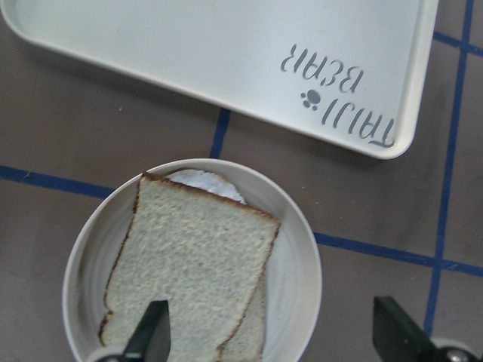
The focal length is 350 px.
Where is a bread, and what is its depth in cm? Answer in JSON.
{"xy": [197, 248], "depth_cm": 25.7}
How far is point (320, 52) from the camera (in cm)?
34.0
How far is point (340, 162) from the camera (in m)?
0.337
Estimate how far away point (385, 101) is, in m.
0.353
